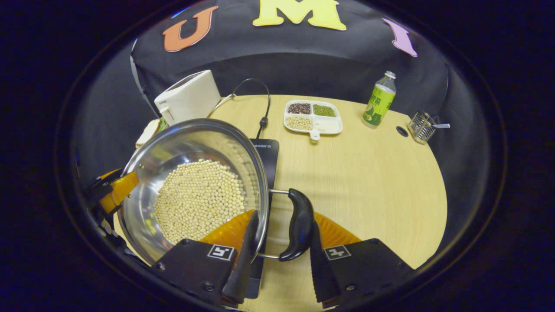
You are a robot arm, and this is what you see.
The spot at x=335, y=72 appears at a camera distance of 42.2 cm.
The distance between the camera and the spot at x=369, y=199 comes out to 22.5 cm.
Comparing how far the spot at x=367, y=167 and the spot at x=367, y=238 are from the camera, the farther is the spot at x=367, y=167.
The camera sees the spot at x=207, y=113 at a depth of 38.7 cm.
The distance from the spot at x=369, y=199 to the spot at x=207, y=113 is 51.4 cm.
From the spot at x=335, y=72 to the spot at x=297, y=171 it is 49.3 cm.
